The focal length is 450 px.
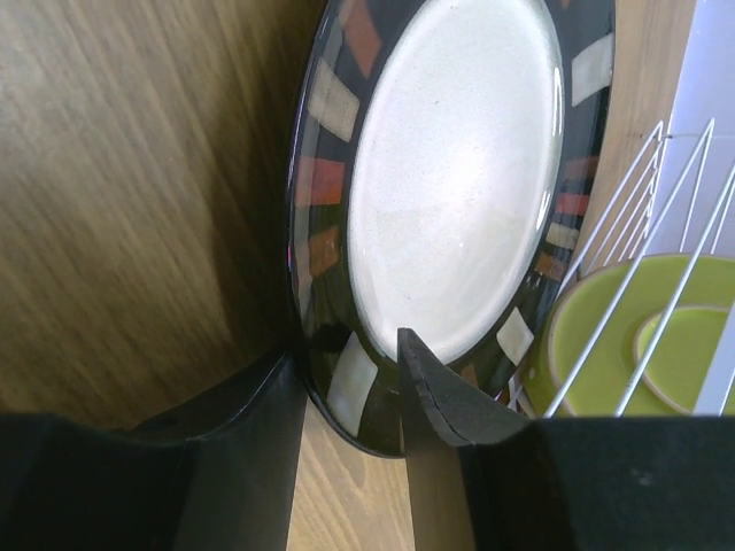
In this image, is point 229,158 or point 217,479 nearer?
point 217,479

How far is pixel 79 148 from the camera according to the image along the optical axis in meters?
0.089

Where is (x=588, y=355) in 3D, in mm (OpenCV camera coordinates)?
(125, 43, 257)

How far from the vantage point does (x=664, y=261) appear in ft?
0.942

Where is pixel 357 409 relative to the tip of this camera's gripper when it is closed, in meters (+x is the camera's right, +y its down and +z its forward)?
(0.002, 0.025, 0.003)

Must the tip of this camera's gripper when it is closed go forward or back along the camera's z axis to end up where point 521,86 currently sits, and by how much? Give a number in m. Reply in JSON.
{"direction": "forward", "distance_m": 0.035}

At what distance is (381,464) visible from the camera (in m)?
0.221

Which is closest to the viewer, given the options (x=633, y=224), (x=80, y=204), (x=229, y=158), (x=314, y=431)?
(x=80, y=204)

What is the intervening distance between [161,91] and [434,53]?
0.276 feet

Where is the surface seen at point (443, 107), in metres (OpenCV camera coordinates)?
(0.025, -0.060, 0.154)

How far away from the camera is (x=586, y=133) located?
230 millimetres

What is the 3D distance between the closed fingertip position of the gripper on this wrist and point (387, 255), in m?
0.031

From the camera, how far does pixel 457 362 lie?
21.5 cm

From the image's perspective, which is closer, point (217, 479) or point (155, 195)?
point (217, 479)

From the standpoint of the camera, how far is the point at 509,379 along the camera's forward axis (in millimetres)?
245

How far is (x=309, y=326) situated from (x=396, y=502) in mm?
166

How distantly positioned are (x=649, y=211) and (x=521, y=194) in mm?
433

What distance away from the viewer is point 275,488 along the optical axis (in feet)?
0.310

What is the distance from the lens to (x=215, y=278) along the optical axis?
4.73 inches

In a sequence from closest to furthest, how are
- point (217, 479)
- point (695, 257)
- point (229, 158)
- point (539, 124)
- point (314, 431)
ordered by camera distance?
point (217, 479)
point (229, 158)
point (314, 431)
point (539, 124)
point (695, 257)

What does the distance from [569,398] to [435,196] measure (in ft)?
0.481

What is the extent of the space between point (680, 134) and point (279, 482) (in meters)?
0.610

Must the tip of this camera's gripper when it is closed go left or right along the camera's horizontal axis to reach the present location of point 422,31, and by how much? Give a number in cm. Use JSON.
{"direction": "right", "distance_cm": 2.2}

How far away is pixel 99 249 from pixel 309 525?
0.148m

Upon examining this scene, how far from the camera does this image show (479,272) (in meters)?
0.211

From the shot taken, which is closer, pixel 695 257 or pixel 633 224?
pixel 695 257

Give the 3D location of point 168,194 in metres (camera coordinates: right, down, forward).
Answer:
(-0.047, -0.020, 0.104)
